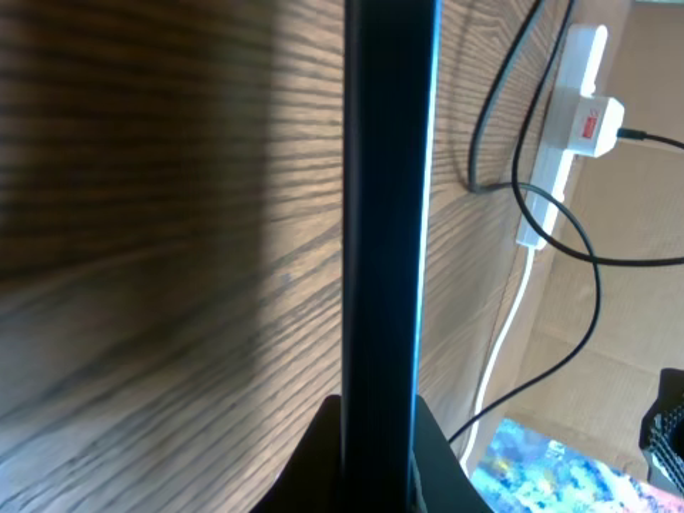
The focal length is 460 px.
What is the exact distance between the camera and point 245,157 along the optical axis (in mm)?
119

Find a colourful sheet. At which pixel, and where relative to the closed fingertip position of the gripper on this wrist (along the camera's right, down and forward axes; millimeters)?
(574,462), offset (475, 389, 826)

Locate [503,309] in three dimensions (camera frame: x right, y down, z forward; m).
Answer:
(0.188, 0.062, 0.528)

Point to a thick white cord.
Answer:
(499,341)

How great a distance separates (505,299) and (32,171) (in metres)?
0.49

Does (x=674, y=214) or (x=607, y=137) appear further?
(x=674, y=214)

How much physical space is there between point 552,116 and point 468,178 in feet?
0.70

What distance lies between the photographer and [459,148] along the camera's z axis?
24.6cm

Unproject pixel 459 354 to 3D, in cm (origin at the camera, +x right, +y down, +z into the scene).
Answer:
(10.3, 8.5, 40.0)

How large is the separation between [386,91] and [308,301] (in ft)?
0.39

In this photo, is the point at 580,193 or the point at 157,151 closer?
the point at 157,151

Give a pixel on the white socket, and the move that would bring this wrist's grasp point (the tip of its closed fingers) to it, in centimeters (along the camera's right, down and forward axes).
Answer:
[574,126], offset (19.8, -14.7, 29.4)

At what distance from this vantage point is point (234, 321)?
13.5 centimetres

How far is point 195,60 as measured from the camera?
0.10 meters

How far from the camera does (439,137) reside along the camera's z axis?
218mm

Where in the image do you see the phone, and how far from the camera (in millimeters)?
(386, 213), 55 millimeters

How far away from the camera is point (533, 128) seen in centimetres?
38.4

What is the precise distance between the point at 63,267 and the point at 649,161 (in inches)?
35.32

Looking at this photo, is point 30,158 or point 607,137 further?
point 607,137

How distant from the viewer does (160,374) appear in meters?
0.12

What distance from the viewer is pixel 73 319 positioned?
9.3 cm
